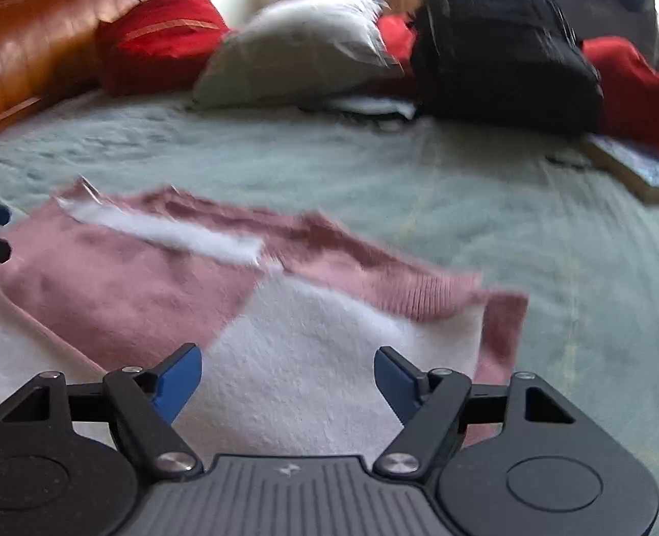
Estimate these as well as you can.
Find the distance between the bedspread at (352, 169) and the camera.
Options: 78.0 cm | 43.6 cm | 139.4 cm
43.6 cm
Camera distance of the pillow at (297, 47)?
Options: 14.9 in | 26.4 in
26.4 in
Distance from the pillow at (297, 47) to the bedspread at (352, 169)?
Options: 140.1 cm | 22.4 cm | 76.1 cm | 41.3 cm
41.3 cm
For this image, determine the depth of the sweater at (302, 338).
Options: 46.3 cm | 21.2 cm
21.2 cm
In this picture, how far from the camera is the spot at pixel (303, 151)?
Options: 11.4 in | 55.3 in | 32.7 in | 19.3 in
19.3 in
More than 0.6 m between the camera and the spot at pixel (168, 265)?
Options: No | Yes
No
